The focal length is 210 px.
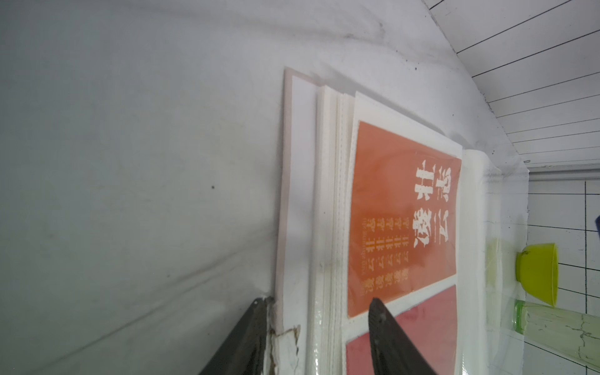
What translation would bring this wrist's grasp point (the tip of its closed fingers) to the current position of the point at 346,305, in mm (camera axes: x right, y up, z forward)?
(20, -10, 21)

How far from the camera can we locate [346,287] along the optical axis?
116mm

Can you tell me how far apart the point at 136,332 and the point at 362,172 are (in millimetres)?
117

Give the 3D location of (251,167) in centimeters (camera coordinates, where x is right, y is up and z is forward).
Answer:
(-2.5, 0.9, 9.2)

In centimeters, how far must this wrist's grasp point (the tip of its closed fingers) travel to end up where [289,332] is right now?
1.7

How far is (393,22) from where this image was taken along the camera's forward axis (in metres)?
0.158

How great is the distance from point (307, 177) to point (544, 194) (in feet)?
2.473

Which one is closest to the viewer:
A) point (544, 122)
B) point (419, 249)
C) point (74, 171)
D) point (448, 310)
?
point (74, 171)

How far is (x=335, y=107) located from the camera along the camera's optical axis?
11.6cm

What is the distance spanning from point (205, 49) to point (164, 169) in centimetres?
4.6

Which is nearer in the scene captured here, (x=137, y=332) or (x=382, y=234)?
(x=137, y=332)

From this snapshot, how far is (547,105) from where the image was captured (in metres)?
0.318

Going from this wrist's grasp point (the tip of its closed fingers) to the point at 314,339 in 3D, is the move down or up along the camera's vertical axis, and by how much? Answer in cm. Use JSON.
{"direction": "down", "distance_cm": 2.0}

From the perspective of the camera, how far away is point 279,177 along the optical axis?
0.326 feet

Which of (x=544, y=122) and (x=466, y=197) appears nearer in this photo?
(x=466, y=197)

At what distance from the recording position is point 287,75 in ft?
0.333

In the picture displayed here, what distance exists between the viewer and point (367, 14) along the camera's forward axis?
139mm

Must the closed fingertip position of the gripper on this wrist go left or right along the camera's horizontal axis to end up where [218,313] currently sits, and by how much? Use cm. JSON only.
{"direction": "left", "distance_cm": 3.6}

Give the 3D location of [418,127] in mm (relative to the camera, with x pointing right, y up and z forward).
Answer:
(86, 45, 167)

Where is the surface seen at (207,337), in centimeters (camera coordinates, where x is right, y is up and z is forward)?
(-4.0, -5.4, 8.1)

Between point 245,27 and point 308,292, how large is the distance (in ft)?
0.385

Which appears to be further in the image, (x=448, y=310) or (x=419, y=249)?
(x=448, y=310)

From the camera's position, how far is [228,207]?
0.282ft

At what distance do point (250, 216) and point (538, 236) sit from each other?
2.517ft

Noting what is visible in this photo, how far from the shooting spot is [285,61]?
10.1 cm

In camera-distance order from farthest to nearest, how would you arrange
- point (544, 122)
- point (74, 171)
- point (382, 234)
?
1. point (544, 122)
2. point (382, 234)
3. point (74, 171)

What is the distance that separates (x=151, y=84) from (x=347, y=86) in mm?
97
